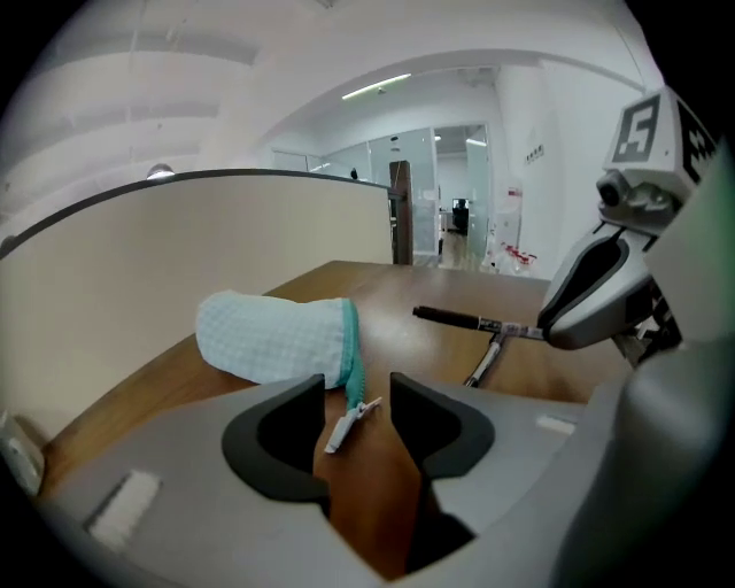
(1) How far into the scene is the spot at (353,172), counting from the camera? Roughly is fine.
Solution: Its depth is about 3.2 m.
(2) Can you tell me whether the spot at (385,136) or the spot at (222,379) is closer to the camera?
Solution: The spot at (222,379) is nearer the lens.
(3) Of the two, the spot at (488,315) and the spot at (365,159), which is closest to the camera?
Solution: The closer one is the spot at (488,315).
(4) what depth is the spot at (424,152) at
Roughly is fine.
Solution: Maybe 2.5 m.
(5) What's the distance to the spot at (370,138) from the camera position? Roughly is fine.
Solution: The camera is 2.7 m from the spot at (370,138).
(6) Work out how far the spot at (353,172) is from the spot at (370,138). Roughly is fine.
Solution: Somewhere around 0.8 m.
